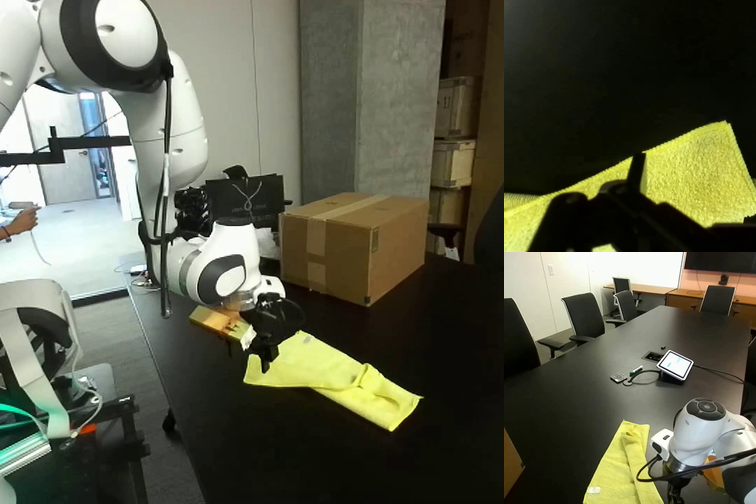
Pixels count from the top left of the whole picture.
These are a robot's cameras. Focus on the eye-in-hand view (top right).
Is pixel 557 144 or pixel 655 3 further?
pixel 557 144

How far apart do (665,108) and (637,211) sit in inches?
4.71

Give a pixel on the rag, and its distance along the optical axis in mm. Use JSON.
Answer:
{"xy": [690, 179], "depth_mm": 219}

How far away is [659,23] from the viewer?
0.590ft

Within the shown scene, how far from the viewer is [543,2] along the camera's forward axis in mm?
182

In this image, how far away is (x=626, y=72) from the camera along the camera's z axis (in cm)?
19.6

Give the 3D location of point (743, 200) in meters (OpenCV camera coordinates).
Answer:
(0.095, 0.062, 0.219)

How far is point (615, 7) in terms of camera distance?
179mm

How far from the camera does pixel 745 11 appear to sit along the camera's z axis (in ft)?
0.560

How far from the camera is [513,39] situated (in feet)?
0.635

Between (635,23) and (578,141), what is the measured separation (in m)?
0.100

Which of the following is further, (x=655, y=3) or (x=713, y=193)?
(x=713, y=193)

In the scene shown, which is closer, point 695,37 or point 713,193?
point 695,37

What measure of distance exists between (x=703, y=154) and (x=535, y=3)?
157 mm

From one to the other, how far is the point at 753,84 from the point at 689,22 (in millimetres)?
65

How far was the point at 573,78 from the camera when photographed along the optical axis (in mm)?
202

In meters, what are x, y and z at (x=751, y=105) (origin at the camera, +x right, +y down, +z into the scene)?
(0.092, -0.016, 0.198)

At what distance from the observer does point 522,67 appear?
20.2 cm
